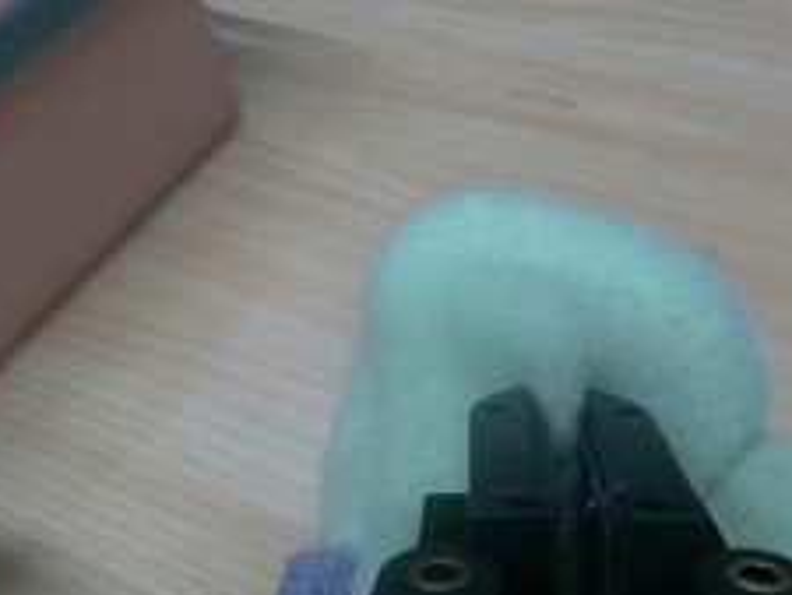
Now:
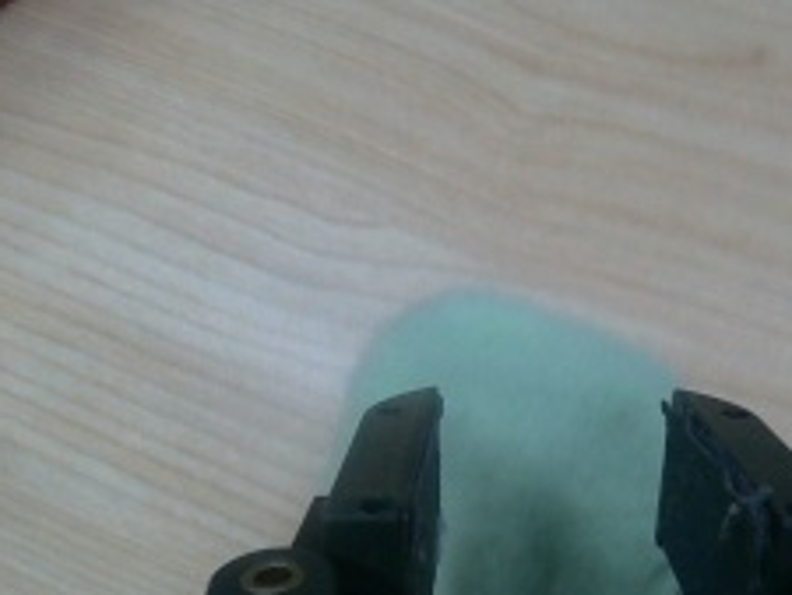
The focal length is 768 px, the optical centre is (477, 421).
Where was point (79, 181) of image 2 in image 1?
[185, 382]
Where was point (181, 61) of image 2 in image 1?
[258, 279]
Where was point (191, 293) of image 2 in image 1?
[271, 472]
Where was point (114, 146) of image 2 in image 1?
[210, 352]
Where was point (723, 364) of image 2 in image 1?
hidden
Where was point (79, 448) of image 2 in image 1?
out of view
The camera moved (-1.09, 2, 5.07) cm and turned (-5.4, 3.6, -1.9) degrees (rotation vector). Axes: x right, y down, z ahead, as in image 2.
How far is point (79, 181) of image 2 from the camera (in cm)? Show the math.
In image 1: (185, 382)
Lens distortion: small
With the camera's turn undone = (185, 382) rotated by (5.4, -3.6, 1.9) degrees = (128, 296)
Shift in y = 296 − 181 = 115 px
Pixels from centre = 296 − 421 = -125 px
Depth = (focal length × move down − pixels from centre × move ahead) ÷ shift = (768 × 2 − (-125) × 5.07) ÷ 115 = (1536 − (-633.75)) ÷ 115 = 2169.75 ÷ 115 = 18.9 cm
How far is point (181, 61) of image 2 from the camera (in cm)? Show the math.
In image 1: (258, 279)
Lens distortion: small
With the camera's turn undone = (258, 279) rotated by (5.4, -3.6, 1.9) degrees = (205, 190)
Shift in y = 190 − 61 = 129 px
Pixels from centre = 190 − 421 = -231 px
Depth = (focal length × move down − pixels from centre × move ahead) ÷ shift = (768 × 2 − (-231) × 5.07) ÷ 129 = (1536 − (-1171.17)) ÷ 129 = 2707.17 ÷ 129 = 21.0 cm
